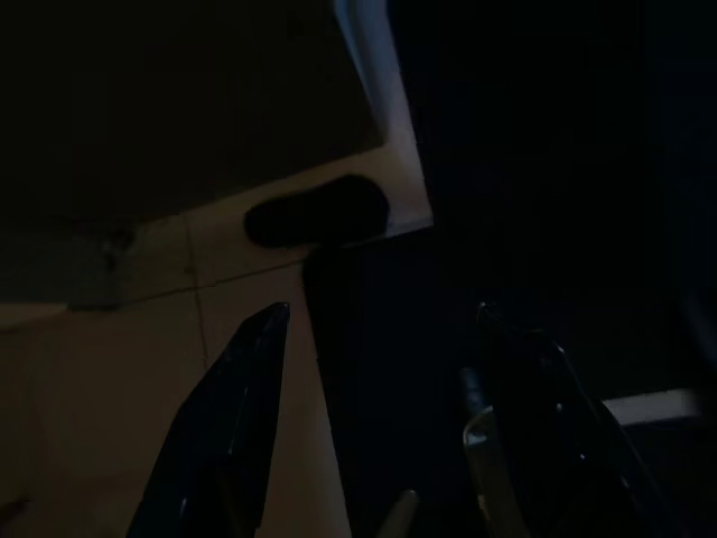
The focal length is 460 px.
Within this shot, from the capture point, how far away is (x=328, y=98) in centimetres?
49.8

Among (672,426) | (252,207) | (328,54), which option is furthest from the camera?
(252,207)

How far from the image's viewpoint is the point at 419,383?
63.4 cm

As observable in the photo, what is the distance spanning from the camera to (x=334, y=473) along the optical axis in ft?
2.150

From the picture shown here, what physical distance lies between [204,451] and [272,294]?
0.637 m

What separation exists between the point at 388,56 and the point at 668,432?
635mm

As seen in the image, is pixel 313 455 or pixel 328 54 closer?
pixel 328 54

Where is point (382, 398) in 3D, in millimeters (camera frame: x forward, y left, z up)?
(645, -34, -180)

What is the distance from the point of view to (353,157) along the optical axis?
67.7cm

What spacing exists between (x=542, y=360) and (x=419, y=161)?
0.608 metres

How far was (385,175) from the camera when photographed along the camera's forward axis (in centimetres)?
66.7

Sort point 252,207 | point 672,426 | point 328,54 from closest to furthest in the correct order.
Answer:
point 328,54, point 672,426, point 252,207

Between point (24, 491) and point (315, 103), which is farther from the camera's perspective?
point (24, 491)

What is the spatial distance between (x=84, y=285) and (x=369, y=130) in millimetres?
501

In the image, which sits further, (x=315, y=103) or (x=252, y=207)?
(x=252, y=207)

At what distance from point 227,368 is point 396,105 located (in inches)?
25.68

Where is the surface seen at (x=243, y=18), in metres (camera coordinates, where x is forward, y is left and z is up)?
(0.346, 0.088, 0.194)

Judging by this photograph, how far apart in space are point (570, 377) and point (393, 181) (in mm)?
606

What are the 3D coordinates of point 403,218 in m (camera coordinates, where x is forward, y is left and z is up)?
(0.657, -0.065, 0.077)

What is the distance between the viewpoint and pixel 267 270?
699mm

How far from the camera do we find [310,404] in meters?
0.670

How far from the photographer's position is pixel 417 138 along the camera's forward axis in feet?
2.173

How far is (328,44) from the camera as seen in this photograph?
40.7 centimetres
